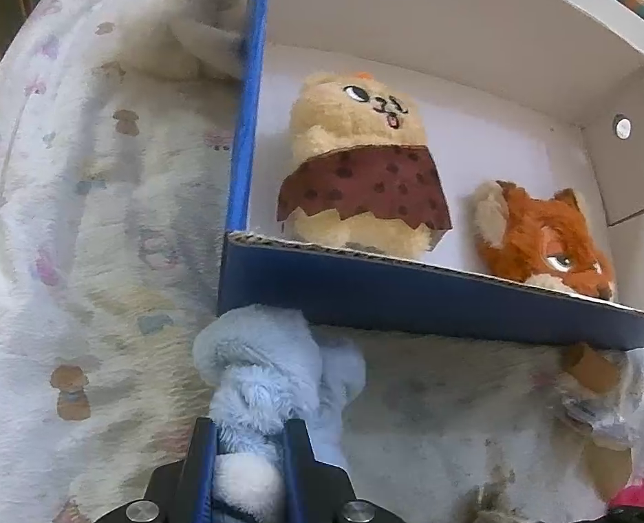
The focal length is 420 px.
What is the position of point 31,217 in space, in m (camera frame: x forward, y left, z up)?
(0.203, 0.165, 0.031)

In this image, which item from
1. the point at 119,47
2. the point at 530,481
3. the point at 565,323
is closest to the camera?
the point at 565,323

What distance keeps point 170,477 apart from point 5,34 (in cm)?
55.1

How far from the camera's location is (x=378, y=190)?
208 mm

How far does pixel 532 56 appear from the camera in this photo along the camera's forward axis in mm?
292

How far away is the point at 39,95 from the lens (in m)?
0.26

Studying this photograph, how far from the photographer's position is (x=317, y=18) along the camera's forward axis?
0.28 meters

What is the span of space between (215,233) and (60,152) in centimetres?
12.5

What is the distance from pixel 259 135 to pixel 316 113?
68mm

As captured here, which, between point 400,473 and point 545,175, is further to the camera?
point 545,175

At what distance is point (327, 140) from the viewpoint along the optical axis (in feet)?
0.68

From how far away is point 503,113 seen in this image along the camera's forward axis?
33.5 cm

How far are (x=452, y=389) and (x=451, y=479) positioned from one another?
0.05m

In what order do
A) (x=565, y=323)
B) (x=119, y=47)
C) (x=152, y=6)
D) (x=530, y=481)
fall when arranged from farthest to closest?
1. (x=119, y=47)
2. (x=152, y=6)
3. (x=530, y=481)
4. (x=565, y=323)

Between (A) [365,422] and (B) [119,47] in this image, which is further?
(B) [119,47]

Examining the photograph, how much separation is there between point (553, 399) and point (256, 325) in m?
0.22

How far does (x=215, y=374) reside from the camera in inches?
5.17

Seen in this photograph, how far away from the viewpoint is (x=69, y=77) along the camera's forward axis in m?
0.28

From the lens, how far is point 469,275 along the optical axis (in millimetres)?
130

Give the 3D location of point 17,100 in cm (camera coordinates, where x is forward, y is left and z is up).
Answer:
(24.8, 22.4, 13.5)

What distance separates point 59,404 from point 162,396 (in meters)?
0.05

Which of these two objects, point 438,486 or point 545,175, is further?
point 545,175

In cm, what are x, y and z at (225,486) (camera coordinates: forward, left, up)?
(8.8, 2.2, -5.3)
